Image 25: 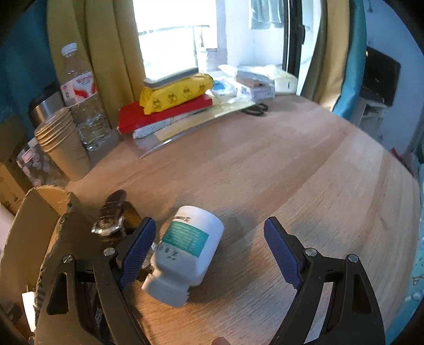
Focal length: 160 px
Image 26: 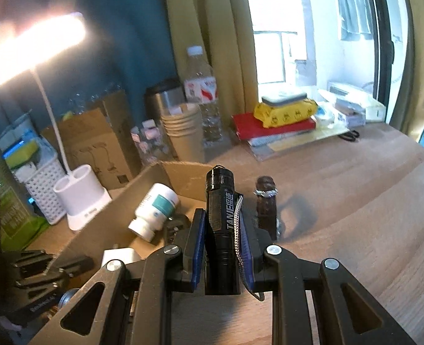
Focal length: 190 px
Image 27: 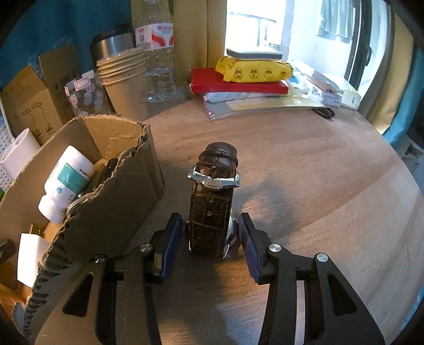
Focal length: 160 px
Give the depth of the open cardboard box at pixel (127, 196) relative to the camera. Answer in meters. about 0.098 m
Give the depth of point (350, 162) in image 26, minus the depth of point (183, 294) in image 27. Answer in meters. 0.196 m
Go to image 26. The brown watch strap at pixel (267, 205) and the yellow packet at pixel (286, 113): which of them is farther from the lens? the yellow packet
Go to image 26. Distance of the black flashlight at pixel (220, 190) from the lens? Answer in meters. about 0.125 m
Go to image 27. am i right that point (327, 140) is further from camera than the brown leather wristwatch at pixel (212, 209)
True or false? true
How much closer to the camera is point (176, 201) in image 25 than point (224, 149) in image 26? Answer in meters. 0.239 m
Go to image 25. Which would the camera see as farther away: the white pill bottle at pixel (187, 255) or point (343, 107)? point (343, 107)
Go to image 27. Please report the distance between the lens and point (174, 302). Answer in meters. about 0.089 m
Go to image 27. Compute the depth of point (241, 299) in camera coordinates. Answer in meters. about 0.090 m
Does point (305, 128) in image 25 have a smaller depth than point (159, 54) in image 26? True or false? true
